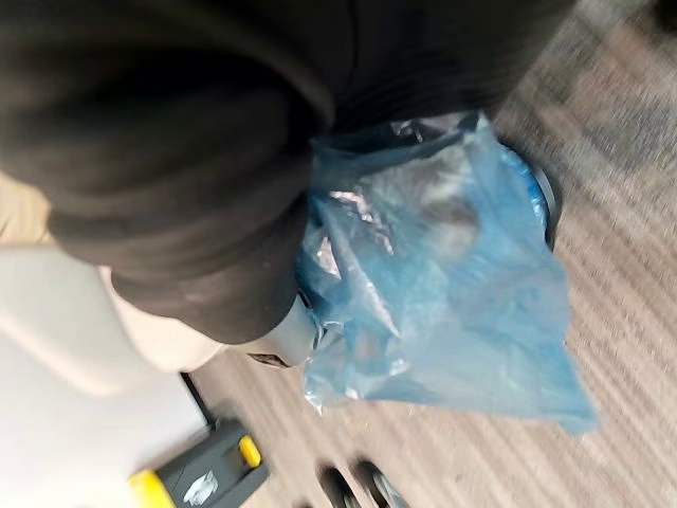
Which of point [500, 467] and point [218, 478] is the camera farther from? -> point [218, 478]
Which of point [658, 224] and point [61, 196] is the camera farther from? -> point [658, 224]
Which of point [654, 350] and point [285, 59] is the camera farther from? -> point [654, 350]
